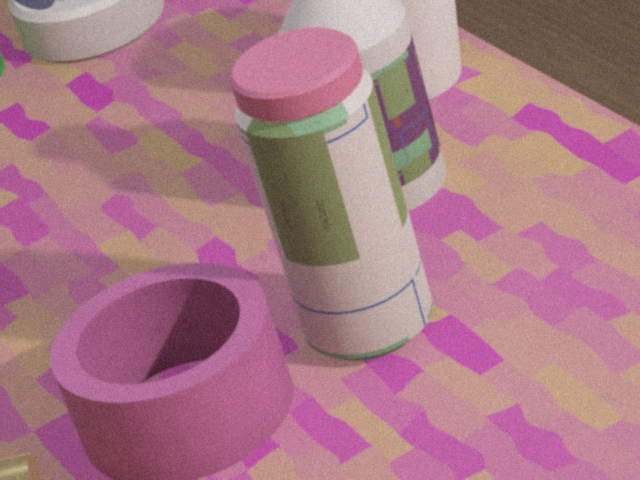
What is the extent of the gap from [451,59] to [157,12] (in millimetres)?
234

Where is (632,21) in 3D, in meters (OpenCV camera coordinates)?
(0.411, -0.288, 2.792)

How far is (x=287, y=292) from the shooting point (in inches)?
40.49

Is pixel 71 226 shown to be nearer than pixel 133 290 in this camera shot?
No

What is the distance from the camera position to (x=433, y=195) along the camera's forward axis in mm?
1067

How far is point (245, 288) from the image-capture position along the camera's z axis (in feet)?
3.13

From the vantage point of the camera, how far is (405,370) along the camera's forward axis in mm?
954

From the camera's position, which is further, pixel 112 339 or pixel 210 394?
pixel 112 339

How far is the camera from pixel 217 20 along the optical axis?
128.7 centimetres

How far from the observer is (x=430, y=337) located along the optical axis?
3.182ft

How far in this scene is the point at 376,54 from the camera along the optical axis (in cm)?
101.4

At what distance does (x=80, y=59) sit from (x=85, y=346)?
0.36m

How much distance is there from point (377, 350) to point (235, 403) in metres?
0.08

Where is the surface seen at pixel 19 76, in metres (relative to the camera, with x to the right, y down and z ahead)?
(-0.183, -0.100, 1.291)

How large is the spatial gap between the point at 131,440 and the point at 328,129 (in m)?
0.16

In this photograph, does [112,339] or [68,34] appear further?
[68,34]

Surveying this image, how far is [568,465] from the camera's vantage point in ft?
2.87
